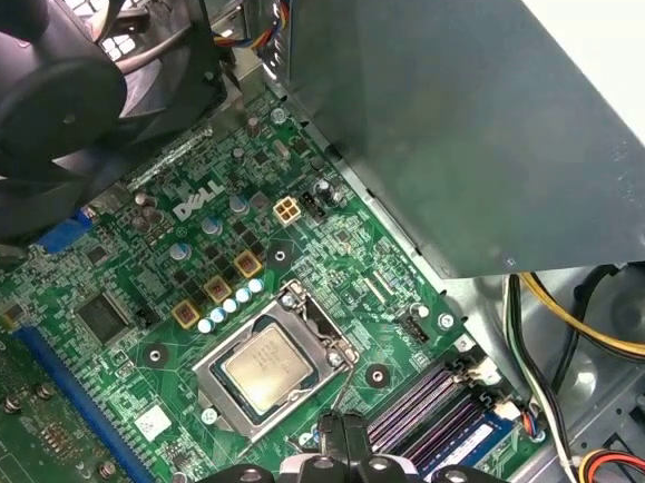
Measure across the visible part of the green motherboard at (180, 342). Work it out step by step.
Physical span ≈ 15.2 cm
Opposite edges: (86, 213), (274, 471)
Span in pixels = √((274 − 86)² + (471 − 213)²) = 319 px
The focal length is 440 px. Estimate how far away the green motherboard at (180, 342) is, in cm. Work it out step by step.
Distance = focal length × physical span ÷ span in pixels = 440 × 15.2 ÷ 319 = 21.0 cm
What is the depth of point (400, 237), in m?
0.228
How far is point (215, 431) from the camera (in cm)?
20.6
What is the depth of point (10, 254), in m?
0.192
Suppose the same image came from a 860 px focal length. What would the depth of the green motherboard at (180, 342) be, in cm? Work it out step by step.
Distance = focal length × physical span ÷ span in pixels = 860 × 15.2 ÷ 319 = 41.0 cm
